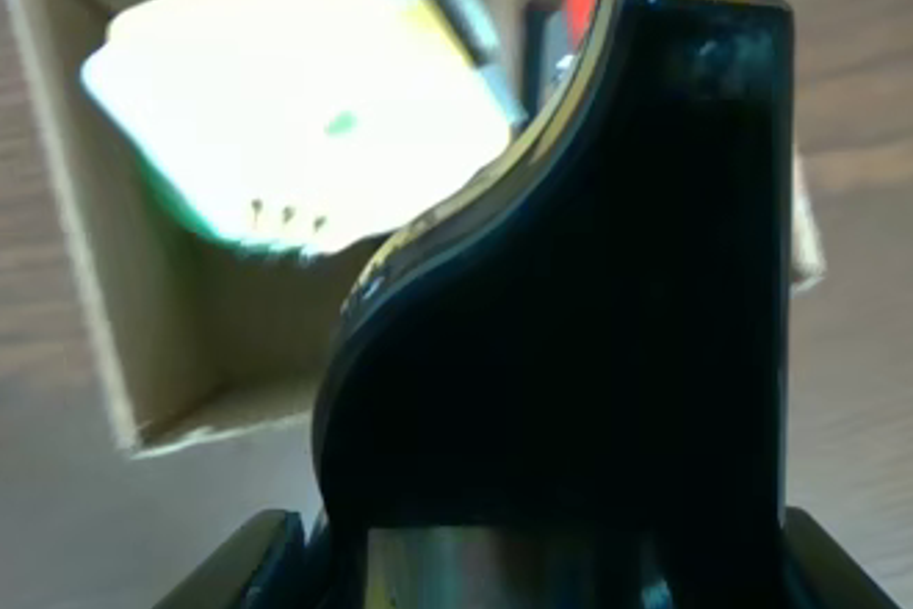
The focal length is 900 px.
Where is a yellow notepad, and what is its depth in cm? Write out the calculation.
Pixel: (300, 76)
Opposite edges: (167, 179), (436, 9)
Apparent size = √((436 - 167)² + (179 - 9)²) = 318 px
Physical size ≈ 8.2 cm
Depth = focal length · physical size / apparent size = 900 · 8.2 / 318 = 23.2 cm
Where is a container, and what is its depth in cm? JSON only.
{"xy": [134, 344], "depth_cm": 24.2}
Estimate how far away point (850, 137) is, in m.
0.347
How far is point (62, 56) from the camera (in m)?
0.240
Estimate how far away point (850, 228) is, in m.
0.346
